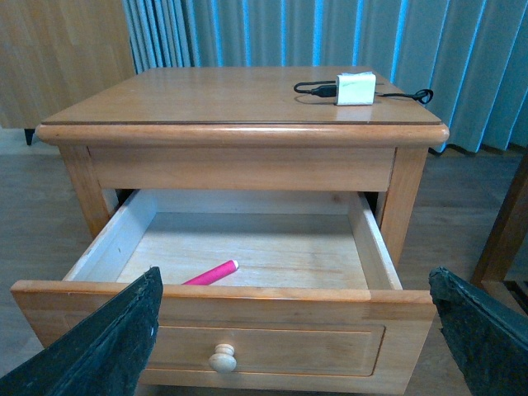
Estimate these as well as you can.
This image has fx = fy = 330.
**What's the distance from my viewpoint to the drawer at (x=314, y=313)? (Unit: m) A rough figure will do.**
0.28 m.

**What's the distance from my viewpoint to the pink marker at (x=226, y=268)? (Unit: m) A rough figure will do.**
0.44 m.

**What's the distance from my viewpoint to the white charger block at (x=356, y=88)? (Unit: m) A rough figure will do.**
0.41 m.

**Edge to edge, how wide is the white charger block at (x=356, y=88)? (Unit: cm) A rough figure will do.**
5 cm.

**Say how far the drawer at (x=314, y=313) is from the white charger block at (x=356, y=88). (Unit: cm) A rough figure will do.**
28 cm.

